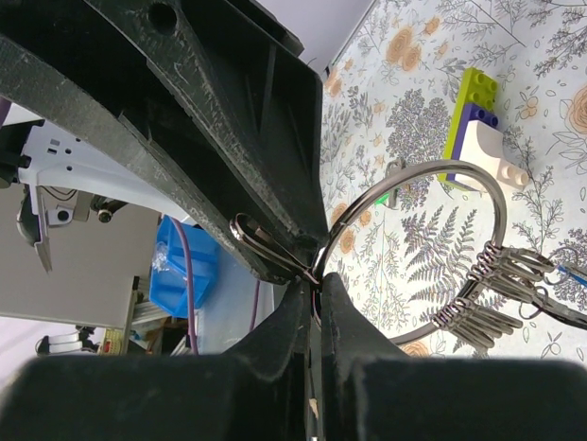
1. please estimate depth for the surface at (101, 256)
approx. 252.7 cm
2. What is the depth value of the surface at (362, 88)?
approx. 54.2 cm
3. Estimate the camera's range to the surface at (20, 181).
approx. 44.6 cm
4. How far is the surface at (8, 274) from where the picture was taken?
approx. 214.0 cm
5. The surface at (20, 181) to the surface at (90, 277), how far?
approx. 217.4 cm
6. What depth would a depth sensor at the camera report for the surface at (90, 277)?
approx. 240.3 cm
7. What's the depth of the surface at (255, 196) in this frame?
approx. 12.7 cm
8. Check: the surface at (274, 247) nearer than 7 cm to camera?
no
